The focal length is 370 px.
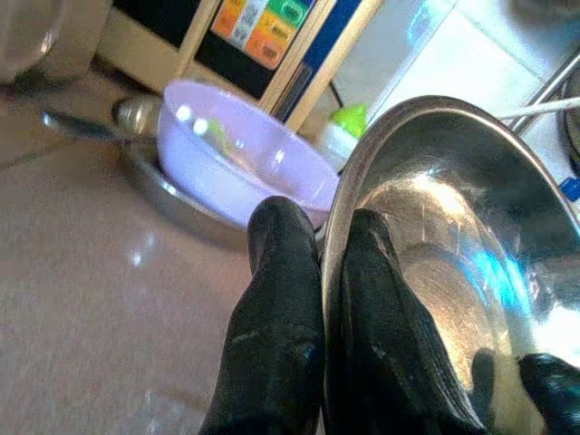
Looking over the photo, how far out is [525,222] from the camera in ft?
0.58

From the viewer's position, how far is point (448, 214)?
0.17 m

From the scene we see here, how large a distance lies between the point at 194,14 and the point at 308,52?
0.346ft

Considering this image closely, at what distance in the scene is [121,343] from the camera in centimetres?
15.2

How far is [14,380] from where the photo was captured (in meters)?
0.12

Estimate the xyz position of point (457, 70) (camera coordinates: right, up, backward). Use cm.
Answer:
(23.0, 20.3, -49.9)

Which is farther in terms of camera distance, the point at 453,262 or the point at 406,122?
the point at 453,262

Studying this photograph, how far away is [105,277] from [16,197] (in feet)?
0.20

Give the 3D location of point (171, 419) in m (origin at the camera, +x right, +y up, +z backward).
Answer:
(-0.045, -0.077, -0.139)

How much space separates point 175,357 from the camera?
0.526ft

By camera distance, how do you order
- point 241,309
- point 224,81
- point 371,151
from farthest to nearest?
point 224,81 > point 371,151 > point 241,309

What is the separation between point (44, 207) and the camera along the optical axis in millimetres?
185

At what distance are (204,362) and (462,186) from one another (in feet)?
0.48

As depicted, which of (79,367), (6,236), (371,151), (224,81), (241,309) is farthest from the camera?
(224,81)

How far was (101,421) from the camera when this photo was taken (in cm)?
12.5

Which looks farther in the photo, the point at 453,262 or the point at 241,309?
the point at 453,262

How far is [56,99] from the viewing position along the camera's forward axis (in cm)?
26.9

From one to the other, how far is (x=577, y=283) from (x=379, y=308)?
0.16 metres

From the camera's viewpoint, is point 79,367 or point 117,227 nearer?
point 79,367

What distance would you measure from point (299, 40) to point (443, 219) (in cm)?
23.3

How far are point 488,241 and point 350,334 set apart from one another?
14.9cm

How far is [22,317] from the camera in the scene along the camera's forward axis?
0.451 feet

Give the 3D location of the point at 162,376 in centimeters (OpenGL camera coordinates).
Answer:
(-5.3, -6.6, -15.0)
